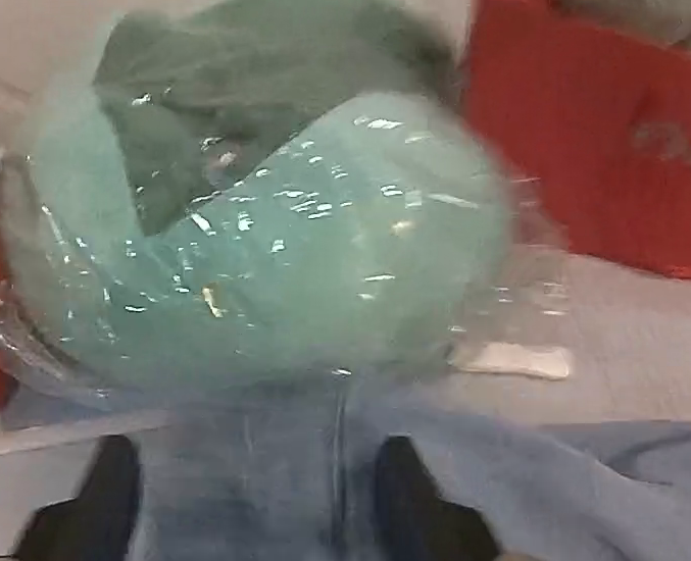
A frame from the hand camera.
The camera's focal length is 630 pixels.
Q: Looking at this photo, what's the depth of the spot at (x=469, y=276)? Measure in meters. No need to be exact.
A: 0.24 meters
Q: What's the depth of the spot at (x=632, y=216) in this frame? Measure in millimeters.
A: 305 millimeters
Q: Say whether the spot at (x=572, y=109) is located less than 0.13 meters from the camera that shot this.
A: nope
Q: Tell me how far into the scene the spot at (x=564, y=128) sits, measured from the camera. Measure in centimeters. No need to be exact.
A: 28 centimeters
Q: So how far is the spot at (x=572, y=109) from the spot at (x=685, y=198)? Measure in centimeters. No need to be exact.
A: 8 centimeters
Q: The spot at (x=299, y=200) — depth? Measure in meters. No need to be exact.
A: 0.23 meters
